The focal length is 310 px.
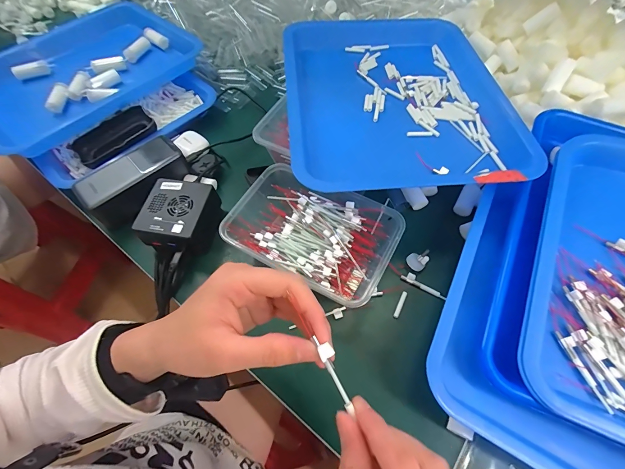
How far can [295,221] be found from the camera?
35.6 cm

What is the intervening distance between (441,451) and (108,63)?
669 mm

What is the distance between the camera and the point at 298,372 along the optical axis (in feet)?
1.001

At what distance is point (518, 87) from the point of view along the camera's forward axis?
1.358ft

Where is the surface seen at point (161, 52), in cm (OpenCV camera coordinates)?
(-26.4, -31.9, 53.6)

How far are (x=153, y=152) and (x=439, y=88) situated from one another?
39.1 centimetres

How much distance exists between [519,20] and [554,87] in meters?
0.129

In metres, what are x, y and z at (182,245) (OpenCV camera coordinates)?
(-0.151, 0.013, 0.356)

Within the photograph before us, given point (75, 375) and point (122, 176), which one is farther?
point (122, 176)

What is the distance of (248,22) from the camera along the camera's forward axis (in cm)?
53.4

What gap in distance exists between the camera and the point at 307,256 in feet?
1.070

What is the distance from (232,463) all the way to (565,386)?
0.361 meters

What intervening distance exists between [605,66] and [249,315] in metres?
0.511

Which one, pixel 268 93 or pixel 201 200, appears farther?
pixel 268 93

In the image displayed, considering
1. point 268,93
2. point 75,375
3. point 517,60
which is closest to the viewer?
point 75,375

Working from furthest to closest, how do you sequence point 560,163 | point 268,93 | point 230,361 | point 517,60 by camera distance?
point 268,93, point 517,60, point 560,163, point 230,361

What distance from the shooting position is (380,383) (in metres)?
0.300

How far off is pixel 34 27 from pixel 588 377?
1018 mm

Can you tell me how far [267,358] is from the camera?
17.6cm

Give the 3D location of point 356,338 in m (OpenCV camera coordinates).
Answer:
(0.046, 0.110, 0.323)

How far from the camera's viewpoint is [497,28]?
0.455 meters

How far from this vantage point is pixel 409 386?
294 mm

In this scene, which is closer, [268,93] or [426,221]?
[426,221]
